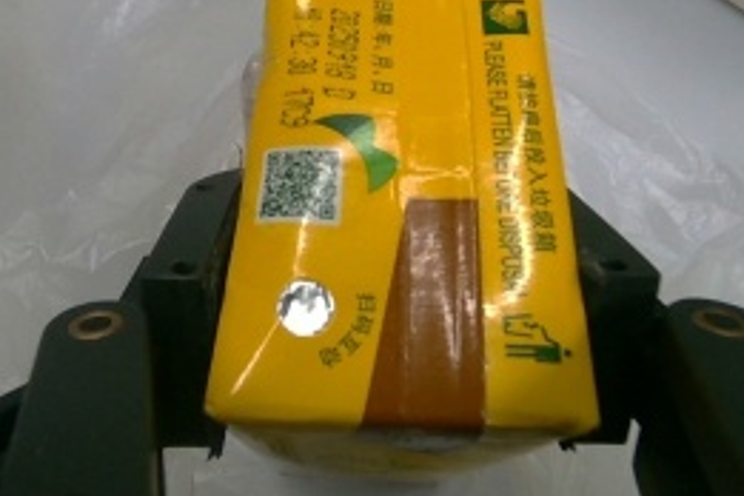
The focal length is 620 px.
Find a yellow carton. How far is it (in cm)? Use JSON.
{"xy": [403, 360], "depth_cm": 6.9}
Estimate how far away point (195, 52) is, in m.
0.213
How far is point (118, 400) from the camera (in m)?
0.058
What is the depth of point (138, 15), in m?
0.215
